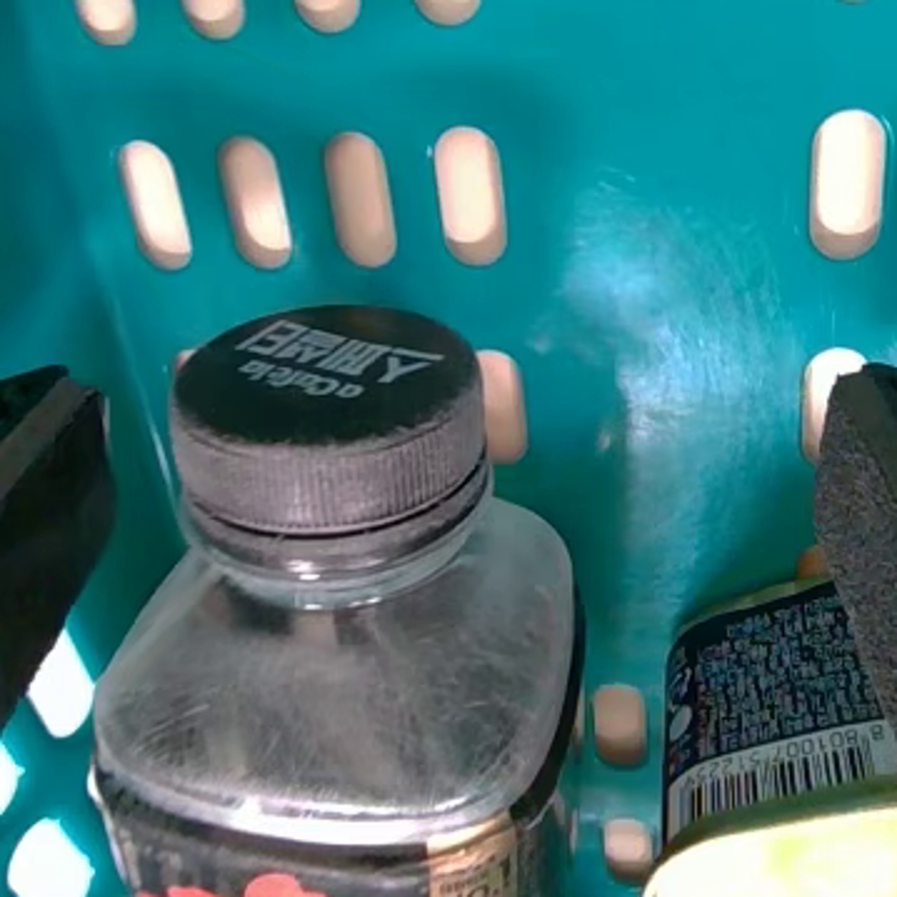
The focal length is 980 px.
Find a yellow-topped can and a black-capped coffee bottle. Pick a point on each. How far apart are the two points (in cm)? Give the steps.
Yellow-topped can: at (795, 785), depth: about 13.0 cm
Black-capped coffee bottle: at (338, 665), depth: about 12.3 cm
Gap across the image: about 6.3 cm
Depth gap = 13.0 - 12.3 = 0.7 cm
Total distance = sqrt(gap across the image^2 + depth gap^2) = sqrt(6.3^2 + 0.7^2) = 6.3 cm
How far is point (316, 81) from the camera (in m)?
0.145
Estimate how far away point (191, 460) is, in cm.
11.9
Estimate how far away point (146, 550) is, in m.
0.182
